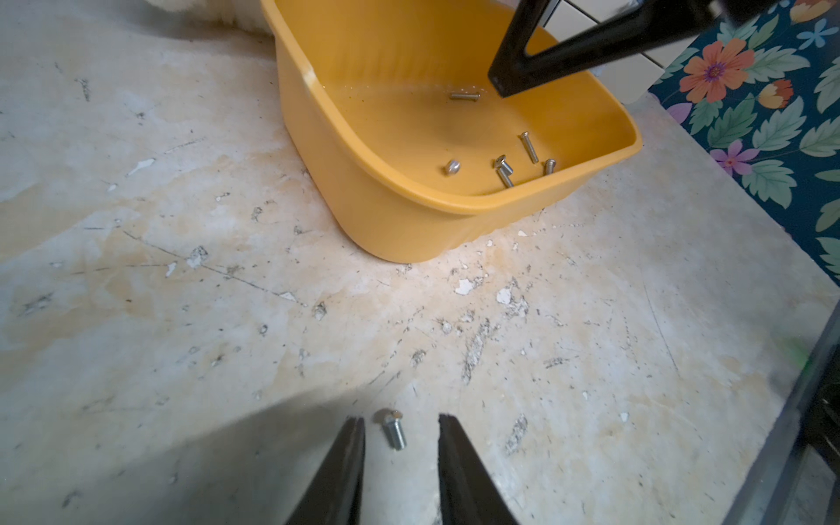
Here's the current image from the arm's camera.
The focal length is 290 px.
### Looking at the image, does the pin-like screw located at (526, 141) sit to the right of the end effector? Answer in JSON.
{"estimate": true}

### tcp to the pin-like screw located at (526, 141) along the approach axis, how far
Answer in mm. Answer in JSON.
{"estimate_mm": 227}

